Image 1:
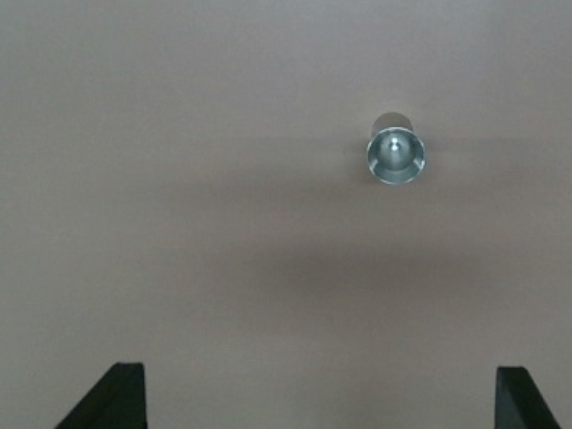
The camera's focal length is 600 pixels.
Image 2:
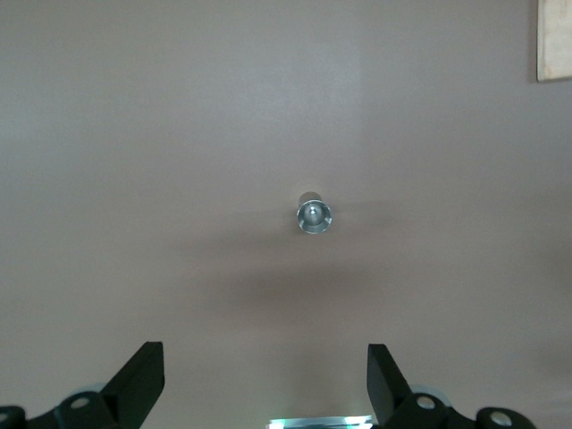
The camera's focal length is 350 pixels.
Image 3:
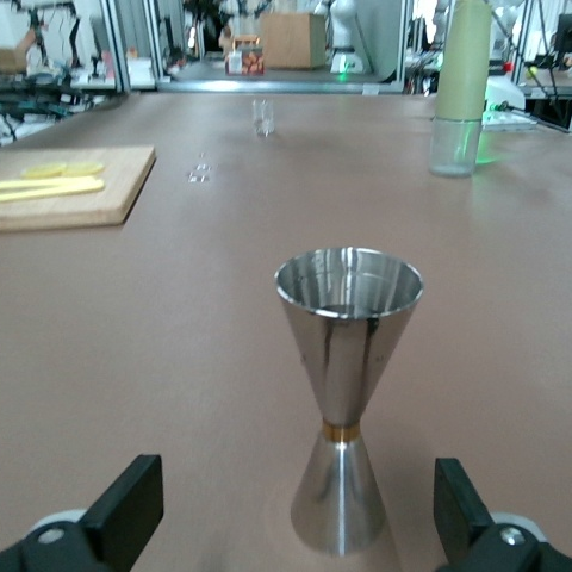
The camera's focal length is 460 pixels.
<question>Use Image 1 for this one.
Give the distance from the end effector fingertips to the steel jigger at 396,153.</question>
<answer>0.385 m.</answer>
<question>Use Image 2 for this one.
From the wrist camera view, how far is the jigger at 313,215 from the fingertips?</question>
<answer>0.369 m.</answer>
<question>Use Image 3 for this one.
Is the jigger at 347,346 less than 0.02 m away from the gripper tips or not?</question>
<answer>Nope.</answer>
